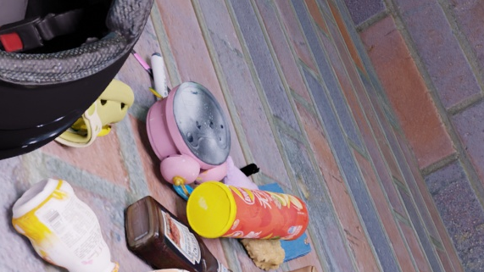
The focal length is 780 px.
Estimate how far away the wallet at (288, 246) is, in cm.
127.9
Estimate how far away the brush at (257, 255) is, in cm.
111.8
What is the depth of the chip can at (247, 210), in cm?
105.4
